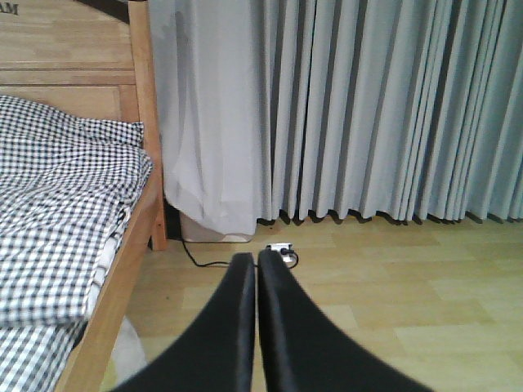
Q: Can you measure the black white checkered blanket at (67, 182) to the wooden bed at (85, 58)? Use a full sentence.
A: The real-world distance between the black white checkered blanket at (67, 182) and the wooden bed at (85, 58) is approximately 21.5 in.
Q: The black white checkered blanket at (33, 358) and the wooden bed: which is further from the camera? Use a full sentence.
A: Out of the black white checkered blanket at (33, 358) and the wooden bed, the one further from the camera is the wooden bed.
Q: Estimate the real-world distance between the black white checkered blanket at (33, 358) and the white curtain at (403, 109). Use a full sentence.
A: The actual distance between the black white checkered blanket at (33, 358) and the white curtain at (403, 109) is close to 67.0 in.
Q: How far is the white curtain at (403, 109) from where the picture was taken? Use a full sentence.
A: The range from the camera to the white curtain at (403, 109) is 73.3 in.
